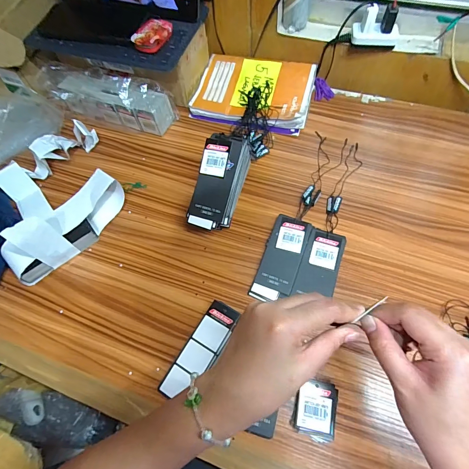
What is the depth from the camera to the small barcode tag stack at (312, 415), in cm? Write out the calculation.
Opposite edges: (316, 379), (316, 442)
Real span across the line of sight ~ 6.9 cm
Span in pixels = 442 - 379 = 63 px
Focal length ~ 310 px
Distance from the camera = focal length * real span / span in pixels = 310 * 6.9 / 63 = 34.0 cm
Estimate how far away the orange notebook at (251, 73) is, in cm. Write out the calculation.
Opposite edges: (199, 82), (310, 102)
Real span across the line of sight ~ 20.4 cm
Span in pixels = sqrt((310 - 199)**2 + (102 - 82)**2) = 113 px
Distance from the camera = focal length * real span / span in pixels = 310 * 20.4 / 113 = 56.0 cm
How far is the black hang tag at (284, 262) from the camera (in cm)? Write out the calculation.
Opposite edges: (294, 218), (263, 301)
Real span across the line of sight ~ 12.1 cm
Span in pixels = sqrt((294 - 263)**2 + (301 - 218)**2) = 89 px
Distance from the camera = focal length * real span / span in pixels = 310 * 12.1 / 89 = 42.1 cm
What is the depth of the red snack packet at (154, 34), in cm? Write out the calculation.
Opposite edges: (168, 20), (138, 51)
Real span across the line of sight ~ 6.5 cm
Span in pixels = sqrt((168 - 138)**2 + (51 - 20)**2) = 43 px
Distance from the camera = focal length * real span / span in pixels = 310 * 6.5 / 43 = 46.9 cm
